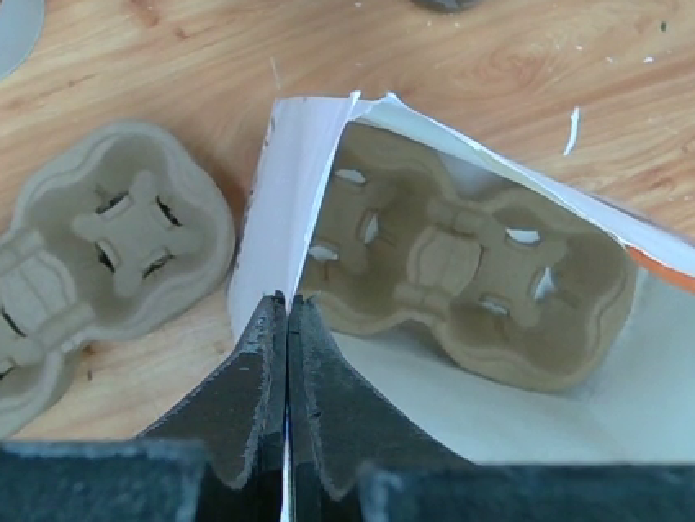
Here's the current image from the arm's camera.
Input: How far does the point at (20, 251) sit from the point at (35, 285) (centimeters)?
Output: Estimated: 2.3cm.
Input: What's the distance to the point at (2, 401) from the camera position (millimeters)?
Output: Close to 357mm.
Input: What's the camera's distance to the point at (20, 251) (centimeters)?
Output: 36.4cm.
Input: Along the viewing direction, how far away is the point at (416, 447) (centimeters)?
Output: Roughly 7.8cm.
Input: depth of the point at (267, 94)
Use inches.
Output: Its depth is about 17.6in.
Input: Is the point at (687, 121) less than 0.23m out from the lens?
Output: No.
